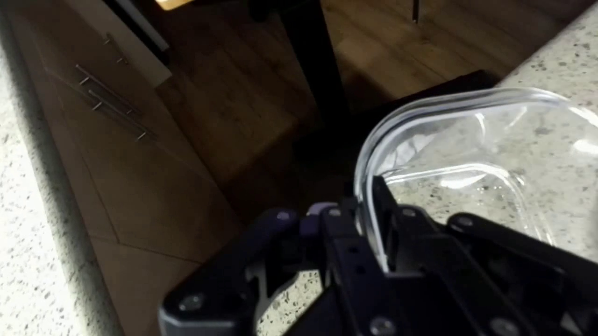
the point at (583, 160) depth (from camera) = 21.6 cm.
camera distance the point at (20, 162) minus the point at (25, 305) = 7.6 cm.
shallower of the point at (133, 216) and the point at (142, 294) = The point at (142, 294).
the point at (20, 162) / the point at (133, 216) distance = 15.7 cm.
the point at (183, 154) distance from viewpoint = 106.5 cm.
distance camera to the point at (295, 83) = 133.4 cm.
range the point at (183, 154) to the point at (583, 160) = 100.9 cm.
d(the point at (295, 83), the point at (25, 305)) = 115.6 cm.
